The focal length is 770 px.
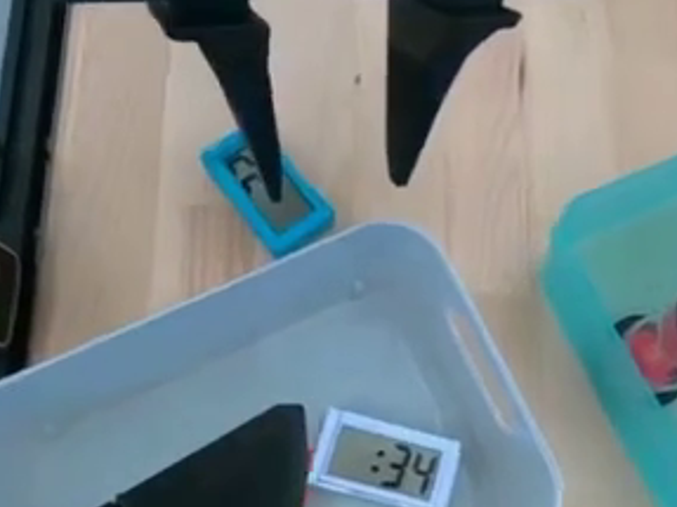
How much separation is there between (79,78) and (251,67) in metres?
0.182

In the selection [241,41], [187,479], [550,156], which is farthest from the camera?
[550,156]

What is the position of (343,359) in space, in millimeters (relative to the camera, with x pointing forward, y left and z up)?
(363, -3, -50)

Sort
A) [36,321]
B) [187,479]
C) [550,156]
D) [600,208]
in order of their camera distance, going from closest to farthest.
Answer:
[187,479] < [600,208] < [36,321] < [550,156]

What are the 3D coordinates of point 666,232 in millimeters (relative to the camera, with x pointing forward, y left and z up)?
(387, -173, 12)

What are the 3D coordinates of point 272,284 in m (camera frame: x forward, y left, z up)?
(0.307, 0.025, -0.012)

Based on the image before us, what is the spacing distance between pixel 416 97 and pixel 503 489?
16.9 centimetres

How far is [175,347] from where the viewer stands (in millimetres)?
327

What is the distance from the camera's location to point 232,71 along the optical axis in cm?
25.8

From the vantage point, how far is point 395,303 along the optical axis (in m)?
0.361

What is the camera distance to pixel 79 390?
32.2cm

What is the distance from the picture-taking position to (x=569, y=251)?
31.7cm

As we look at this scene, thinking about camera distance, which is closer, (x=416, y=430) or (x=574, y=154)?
(x=416, y=430)

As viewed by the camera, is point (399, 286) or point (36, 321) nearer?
point (399, 286)

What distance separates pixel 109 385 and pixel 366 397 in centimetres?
11.2

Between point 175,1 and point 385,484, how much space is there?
21.1 centimetres

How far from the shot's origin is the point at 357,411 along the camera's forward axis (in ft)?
1.166

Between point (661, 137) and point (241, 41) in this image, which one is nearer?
point (241, 41)

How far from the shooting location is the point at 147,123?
1.317 ft

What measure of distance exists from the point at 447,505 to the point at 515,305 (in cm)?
10.3

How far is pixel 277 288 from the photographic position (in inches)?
12.42

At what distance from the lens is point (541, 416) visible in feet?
1.171

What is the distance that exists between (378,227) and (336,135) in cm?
11.3
